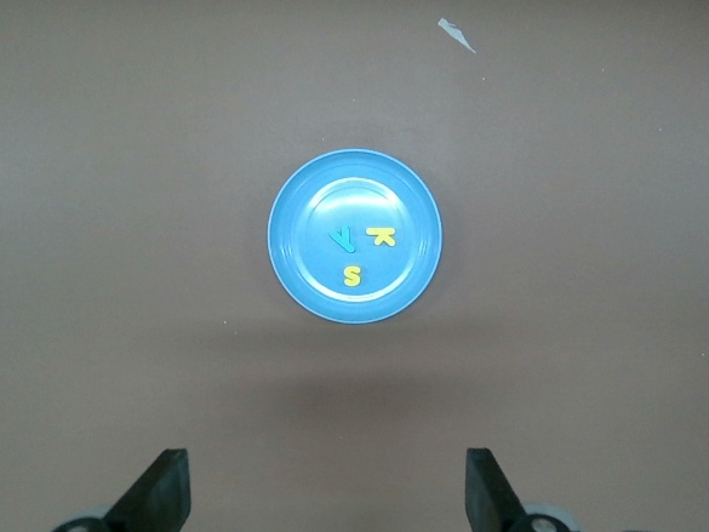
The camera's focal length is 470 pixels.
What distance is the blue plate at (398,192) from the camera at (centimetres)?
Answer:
About 54.3 cm
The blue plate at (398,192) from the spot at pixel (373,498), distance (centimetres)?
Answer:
About 38.2 cm
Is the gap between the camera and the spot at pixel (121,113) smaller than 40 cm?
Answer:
No
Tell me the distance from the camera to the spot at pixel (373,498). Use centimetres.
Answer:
About 58.2 cm
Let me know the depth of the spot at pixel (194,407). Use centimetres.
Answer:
About 57.6 cm
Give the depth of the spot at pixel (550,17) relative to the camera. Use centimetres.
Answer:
About 53.5 cm
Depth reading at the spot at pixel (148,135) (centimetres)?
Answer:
About 55.2 cm
